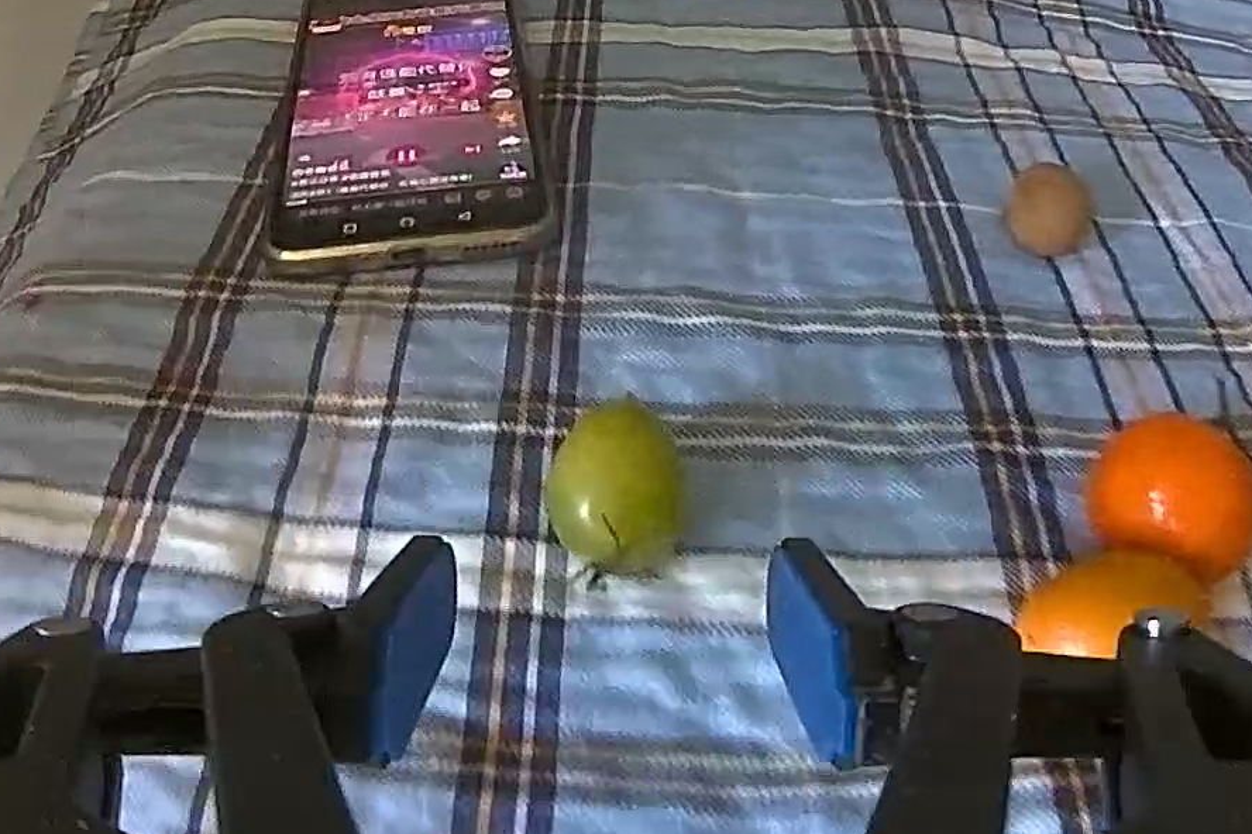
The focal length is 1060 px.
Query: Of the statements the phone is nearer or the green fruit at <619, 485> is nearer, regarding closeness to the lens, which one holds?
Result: the green fruit is nearer
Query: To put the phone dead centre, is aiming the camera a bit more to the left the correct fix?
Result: yes
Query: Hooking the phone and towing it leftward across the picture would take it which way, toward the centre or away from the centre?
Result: away from the centre
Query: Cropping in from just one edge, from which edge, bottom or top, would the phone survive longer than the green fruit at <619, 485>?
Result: bottom
